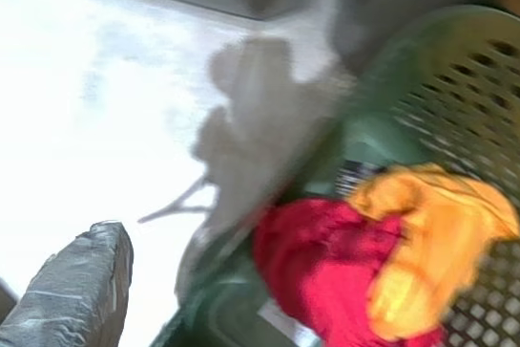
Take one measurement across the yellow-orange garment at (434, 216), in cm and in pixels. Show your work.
True span ~ 14.4 cm
Edge pixels: (425, 165), (450, 305)
Apparent span = sqrt((450 - 425)**2 + (305 - 165)**2) = 142 px
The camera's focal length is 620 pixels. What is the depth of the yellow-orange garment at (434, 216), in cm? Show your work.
Depth = focal length * true span / apparent span = 620 * 14.4 / 142 = 62.9 cm
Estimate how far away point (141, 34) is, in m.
0.648
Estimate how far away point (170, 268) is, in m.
0.673
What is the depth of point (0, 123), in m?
0.626
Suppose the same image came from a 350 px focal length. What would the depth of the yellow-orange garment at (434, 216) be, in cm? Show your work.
Depth = focal length * true span / apparent span = 350 * 14.4 / 142 = 35.5 cm
